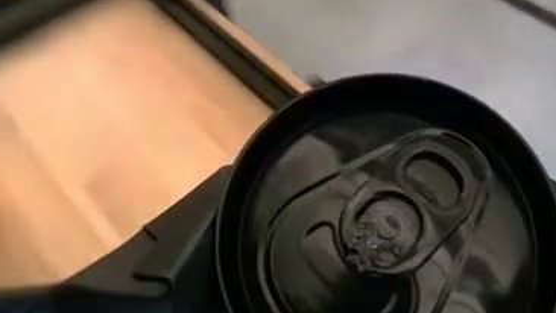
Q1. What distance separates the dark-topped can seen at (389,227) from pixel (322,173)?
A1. 15 millimetres.

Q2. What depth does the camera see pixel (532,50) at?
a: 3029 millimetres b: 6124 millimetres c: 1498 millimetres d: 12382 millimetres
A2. c: 1498 millimetres

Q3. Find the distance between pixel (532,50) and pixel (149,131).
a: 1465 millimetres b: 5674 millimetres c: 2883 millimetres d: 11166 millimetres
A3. a: 1465 millimetres

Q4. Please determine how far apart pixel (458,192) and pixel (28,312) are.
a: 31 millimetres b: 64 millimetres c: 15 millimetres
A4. b: 64 millimetres

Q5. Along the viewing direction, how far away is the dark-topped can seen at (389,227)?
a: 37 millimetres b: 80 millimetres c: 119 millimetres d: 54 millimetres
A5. b: 80 millimetres

